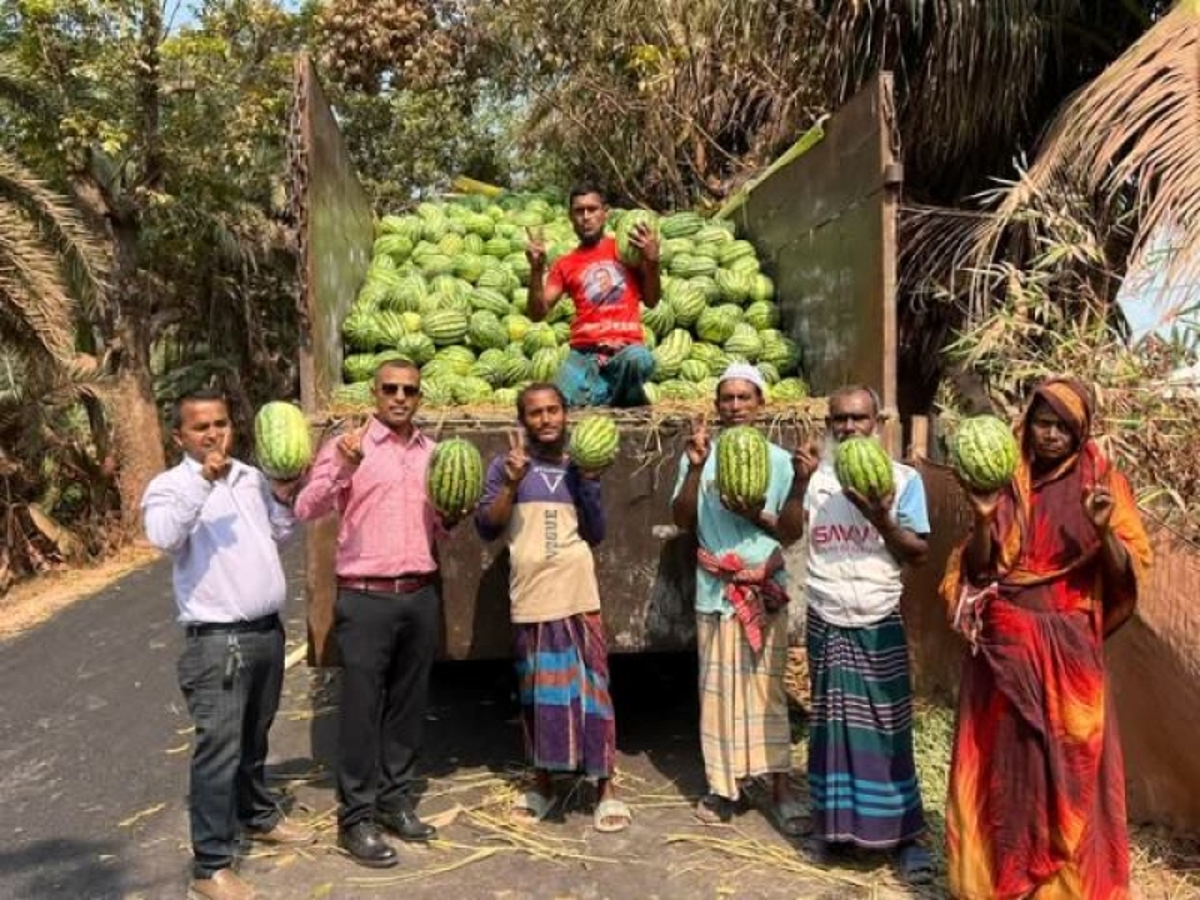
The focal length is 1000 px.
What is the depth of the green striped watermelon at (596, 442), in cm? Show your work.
Edges: (593, 412), (593, 472)
Actual size ≈ 24.9 cm
Size in the image = 472 − 412 = 60 px
Distance from the camera = focal length × actual size / size in the image = 1000 × 24.9 / 60 = 415.0 cm
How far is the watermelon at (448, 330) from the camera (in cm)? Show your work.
Edges: (421, 327), (468, 327)
Actual size ≈ 28.8 cm
Size in the image = 468 − 421 = 47 px
Distance from the camera = focal length × actual size / size in the image = 1000 × 28.8 / 47 = 612.8 cm
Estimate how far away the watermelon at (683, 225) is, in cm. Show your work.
Edges: (660, 227), (706, 220)
Actual size ≈ 34.4 cm
Size in the image = √((706 − 660)² + (227 − 220)²) = 47 px
Distance from the camera = focal length × actual size / size in the image = 1000 × 34.4 / 47 = 731.9 cm
